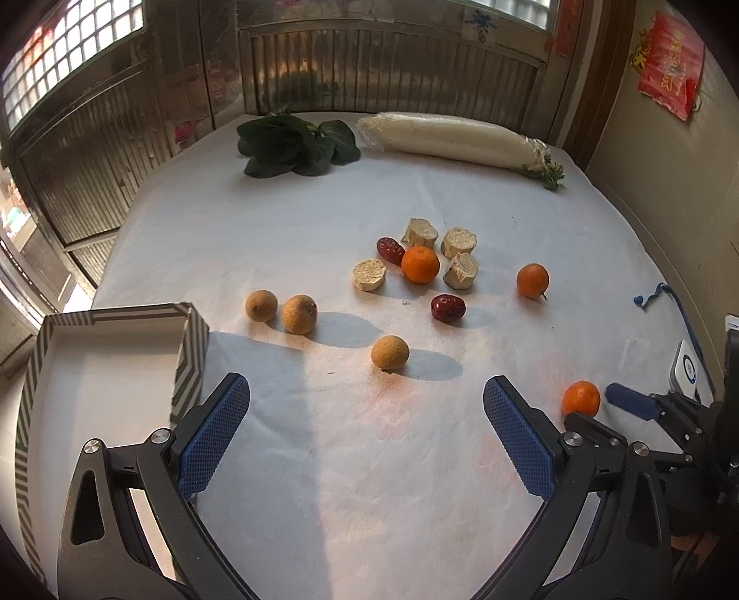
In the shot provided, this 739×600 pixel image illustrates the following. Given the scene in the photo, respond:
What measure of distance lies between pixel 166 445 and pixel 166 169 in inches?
20.04

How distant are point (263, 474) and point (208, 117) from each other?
0.627 meters

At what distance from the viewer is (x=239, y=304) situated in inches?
8.69

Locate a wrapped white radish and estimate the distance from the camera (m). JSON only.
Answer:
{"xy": [453, 138], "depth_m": 0.349}

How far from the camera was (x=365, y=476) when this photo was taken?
0.152 meters

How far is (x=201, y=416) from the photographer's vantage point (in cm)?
7.7

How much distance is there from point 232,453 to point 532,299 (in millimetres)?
280

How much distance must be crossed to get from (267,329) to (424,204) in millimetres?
220

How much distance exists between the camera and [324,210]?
295 millimetres

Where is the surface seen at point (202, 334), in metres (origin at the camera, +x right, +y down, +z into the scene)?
(-0.124, 0.025, 0.189)

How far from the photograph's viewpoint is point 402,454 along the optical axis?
0.529 feet

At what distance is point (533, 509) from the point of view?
0.132 m

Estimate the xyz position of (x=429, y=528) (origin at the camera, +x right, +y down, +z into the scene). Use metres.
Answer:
(0.039, 0.140, 0.132)

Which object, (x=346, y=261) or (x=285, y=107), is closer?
(x=346, y=261)

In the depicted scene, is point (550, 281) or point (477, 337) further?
point (550, 281)

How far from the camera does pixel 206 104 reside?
0.407 metres

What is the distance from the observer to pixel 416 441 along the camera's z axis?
166 millimetres

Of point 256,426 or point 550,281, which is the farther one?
point 550,281
